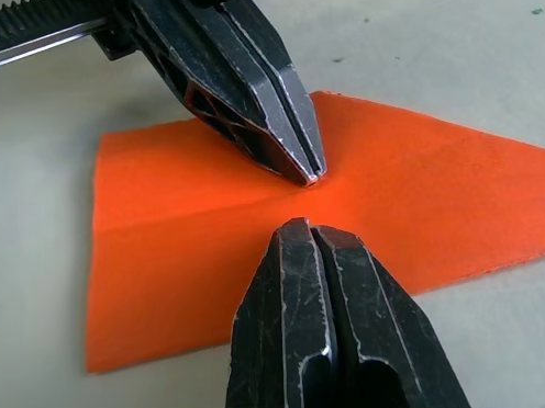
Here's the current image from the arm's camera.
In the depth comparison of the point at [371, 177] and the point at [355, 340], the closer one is the point at [355, 340].
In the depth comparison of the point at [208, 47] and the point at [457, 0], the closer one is the point at [208, 47].
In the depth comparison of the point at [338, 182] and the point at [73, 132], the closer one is the point at [338, 182].
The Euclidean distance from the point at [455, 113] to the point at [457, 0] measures 3.0 inches.
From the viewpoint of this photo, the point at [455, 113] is 5.1 inches away.
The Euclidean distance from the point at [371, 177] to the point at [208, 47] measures 2.2 inches.
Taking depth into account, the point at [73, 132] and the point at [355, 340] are 4.8 inches apart.
